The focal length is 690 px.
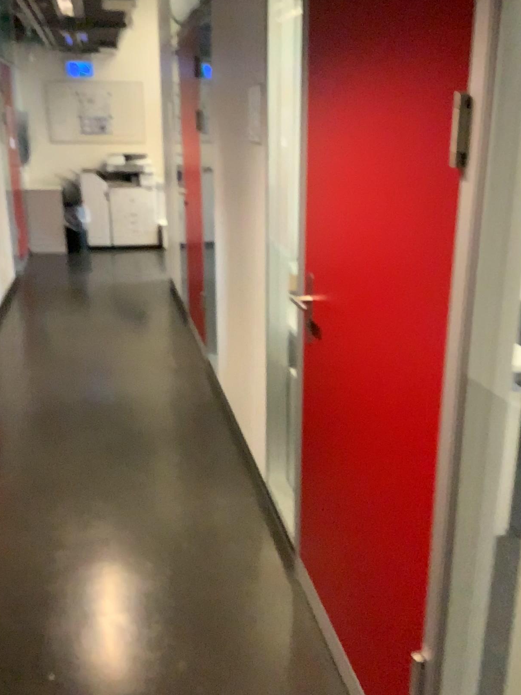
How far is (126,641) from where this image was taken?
7.38ft

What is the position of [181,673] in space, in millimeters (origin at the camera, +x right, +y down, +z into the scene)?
(-236, 977, 2116)

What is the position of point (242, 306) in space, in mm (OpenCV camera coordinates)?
(-83, -195, 3272)

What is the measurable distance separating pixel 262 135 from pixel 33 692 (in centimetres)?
210

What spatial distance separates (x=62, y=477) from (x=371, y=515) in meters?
1.93

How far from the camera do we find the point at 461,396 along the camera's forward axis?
4.23 ft

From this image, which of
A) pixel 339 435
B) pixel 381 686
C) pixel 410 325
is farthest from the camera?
pixel 339 435

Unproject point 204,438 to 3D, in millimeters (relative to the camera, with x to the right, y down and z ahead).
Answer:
(-297, 479, 3678)

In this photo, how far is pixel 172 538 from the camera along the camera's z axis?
9.15ft

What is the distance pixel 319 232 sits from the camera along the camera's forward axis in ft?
6.64

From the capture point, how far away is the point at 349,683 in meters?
2.05

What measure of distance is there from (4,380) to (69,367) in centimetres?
43

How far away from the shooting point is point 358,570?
1.90 metres

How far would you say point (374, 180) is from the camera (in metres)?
1.60

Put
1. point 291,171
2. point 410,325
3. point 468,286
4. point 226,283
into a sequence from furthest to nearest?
point 226,283 → point 291,171 → point 410,325 → point 468,286

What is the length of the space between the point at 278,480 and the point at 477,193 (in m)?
2.02

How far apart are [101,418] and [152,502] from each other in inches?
39.5

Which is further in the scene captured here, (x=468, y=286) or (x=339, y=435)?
(x=339, y=435)

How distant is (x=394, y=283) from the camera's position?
5.04 ft

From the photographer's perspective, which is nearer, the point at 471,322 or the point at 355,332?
the point at 471,322

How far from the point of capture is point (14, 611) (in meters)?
2.40

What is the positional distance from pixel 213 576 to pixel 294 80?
5.95ft

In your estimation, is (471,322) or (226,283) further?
(226,283)
